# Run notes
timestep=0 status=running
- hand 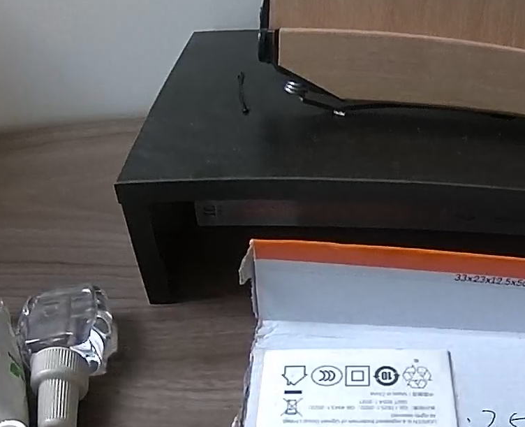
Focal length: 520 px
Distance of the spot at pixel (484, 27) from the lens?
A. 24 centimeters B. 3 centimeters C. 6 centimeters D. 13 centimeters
A
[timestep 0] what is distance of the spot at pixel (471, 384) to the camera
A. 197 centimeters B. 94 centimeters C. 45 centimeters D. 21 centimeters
D
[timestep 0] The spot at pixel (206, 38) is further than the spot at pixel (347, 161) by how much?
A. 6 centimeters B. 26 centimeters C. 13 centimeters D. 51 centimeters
C
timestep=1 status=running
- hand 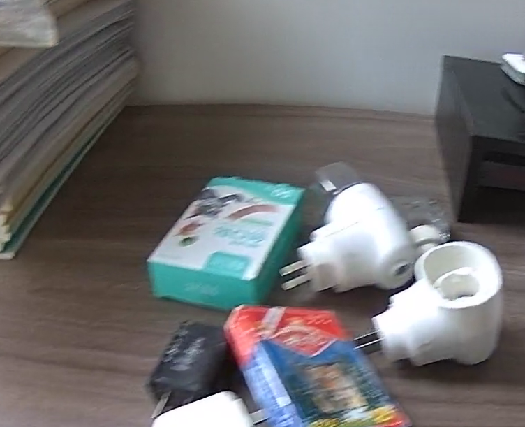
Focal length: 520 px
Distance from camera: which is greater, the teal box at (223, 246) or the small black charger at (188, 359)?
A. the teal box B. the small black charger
A
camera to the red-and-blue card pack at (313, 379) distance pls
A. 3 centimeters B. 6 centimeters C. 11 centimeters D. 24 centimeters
D
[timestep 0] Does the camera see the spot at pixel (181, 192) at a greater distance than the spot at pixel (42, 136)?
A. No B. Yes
A
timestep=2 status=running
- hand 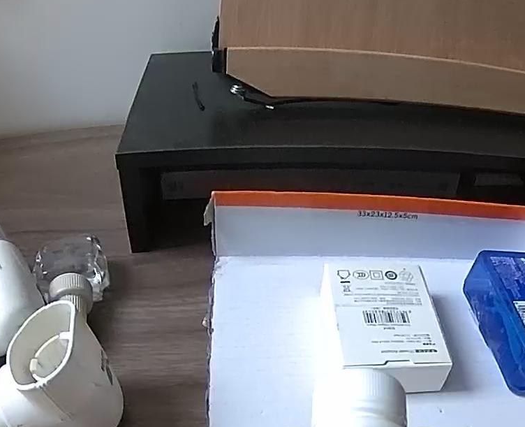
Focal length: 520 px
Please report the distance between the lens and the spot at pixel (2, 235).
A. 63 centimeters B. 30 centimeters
B
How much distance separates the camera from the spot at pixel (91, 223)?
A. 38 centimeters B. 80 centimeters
A
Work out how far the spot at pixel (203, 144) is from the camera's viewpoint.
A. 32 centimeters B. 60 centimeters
A
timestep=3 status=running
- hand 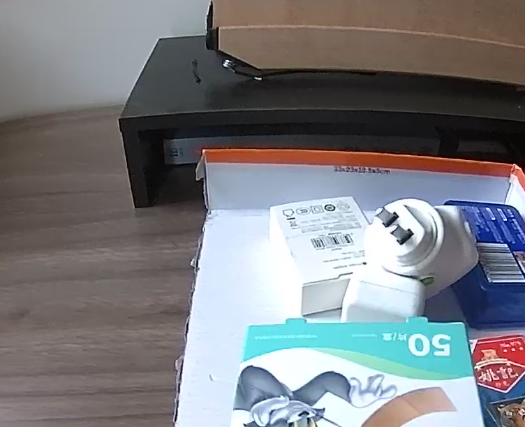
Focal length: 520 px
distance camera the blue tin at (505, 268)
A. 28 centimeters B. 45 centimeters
A
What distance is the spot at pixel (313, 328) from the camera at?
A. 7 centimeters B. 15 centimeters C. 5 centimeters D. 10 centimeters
B
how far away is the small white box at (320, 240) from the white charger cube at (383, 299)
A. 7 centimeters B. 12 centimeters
A
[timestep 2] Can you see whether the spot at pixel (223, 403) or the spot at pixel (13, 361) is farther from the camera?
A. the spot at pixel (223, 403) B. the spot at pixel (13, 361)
A
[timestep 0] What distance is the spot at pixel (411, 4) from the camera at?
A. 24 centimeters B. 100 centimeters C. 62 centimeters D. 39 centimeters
A
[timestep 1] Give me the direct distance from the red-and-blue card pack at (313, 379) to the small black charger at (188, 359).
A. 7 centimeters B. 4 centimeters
A
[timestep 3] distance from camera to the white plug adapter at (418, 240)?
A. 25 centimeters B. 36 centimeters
A
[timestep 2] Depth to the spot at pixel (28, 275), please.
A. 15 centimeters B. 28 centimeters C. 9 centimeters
B
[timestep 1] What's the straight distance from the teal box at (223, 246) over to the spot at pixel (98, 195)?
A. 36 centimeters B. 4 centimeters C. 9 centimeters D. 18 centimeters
D
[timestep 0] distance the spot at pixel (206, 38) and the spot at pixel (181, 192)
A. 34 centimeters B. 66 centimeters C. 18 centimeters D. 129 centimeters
C
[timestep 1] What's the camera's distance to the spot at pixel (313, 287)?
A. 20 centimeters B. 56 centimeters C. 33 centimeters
C
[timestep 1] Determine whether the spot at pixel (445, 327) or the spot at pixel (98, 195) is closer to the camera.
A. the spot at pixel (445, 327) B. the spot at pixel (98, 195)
A
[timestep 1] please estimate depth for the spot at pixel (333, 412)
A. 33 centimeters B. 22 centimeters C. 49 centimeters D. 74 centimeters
B
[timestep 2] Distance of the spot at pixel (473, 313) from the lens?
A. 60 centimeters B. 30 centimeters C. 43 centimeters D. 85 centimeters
B
